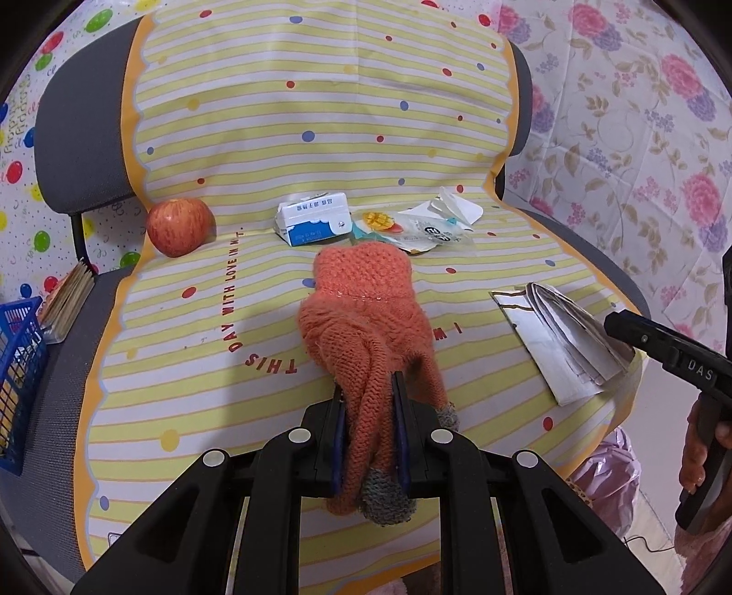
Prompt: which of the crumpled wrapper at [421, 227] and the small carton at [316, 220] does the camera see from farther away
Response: crumpled wrapper

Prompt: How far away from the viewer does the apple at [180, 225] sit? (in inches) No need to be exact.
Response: 10

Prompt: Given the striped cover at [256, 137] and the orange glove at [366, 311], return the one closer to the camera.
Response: orange glove

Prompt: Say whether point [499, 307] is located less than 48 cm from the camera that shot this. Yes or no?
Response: Yes

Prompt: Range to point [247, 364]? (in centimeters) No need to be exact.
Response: 16

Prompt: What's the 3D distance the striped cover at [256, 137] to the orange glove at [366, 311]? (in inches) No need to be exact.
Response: 10

